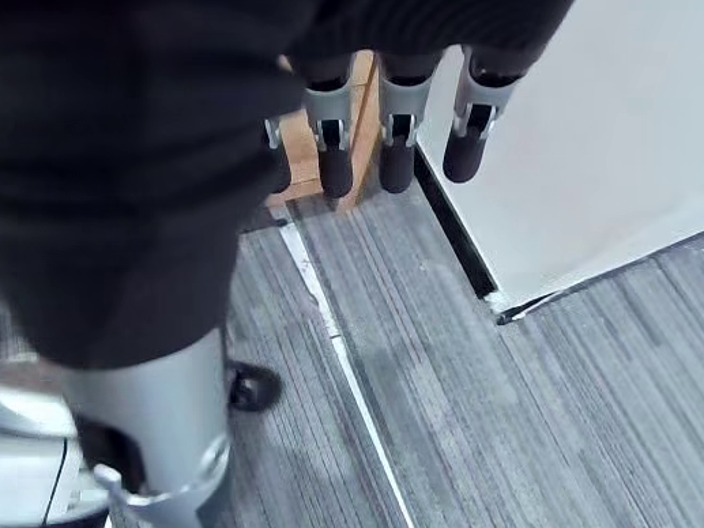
Looking at the point at 123,323 and the point at 324,491, what sits nearer the lens is the point at 123,323.
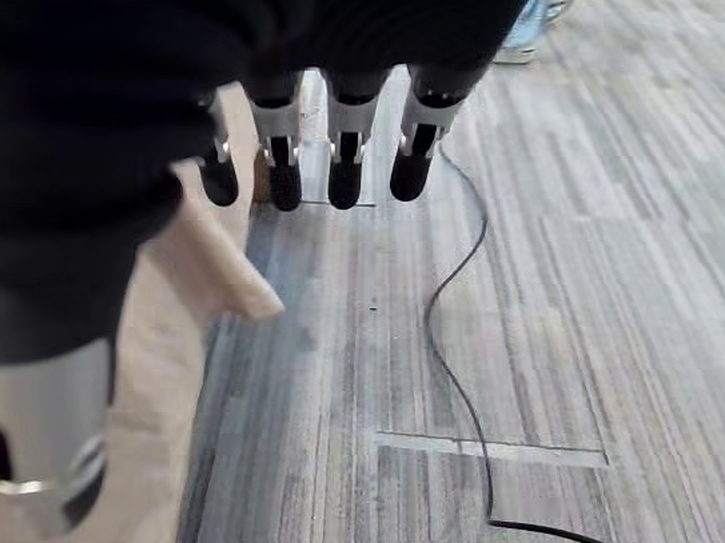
Looking at the point at 357,468 and the point at 504,160, what sits nearer the lens is the point at 357,468.
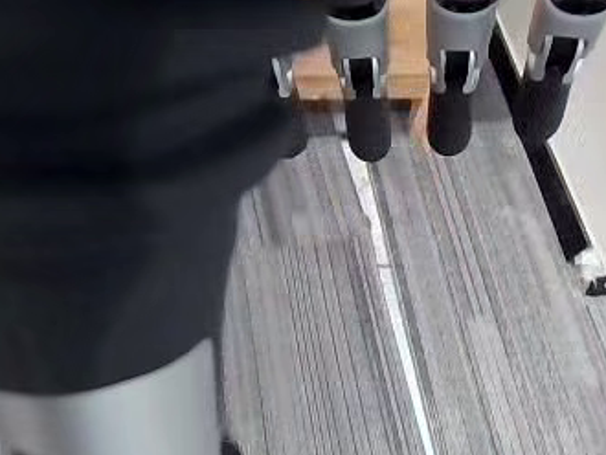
Looking at the point at 52,399 and the point at 327,153, what sits nearer the lens is the point at 52,399.
